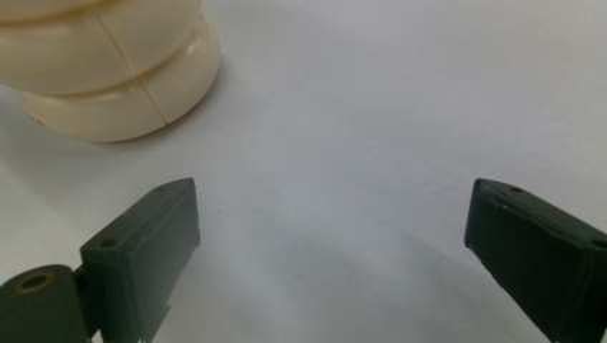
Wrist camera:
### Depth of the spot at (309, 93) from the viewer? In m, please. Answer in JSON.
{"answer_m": 0.169}

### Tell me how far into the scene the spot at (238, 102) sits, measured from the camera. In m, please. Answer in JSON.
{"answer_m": 0.169}

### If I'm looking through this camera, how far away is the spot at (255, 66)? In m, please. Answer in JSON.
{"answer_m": 0.185}

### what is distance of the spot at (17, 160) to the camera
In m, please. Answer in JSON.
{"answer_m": 0.157}

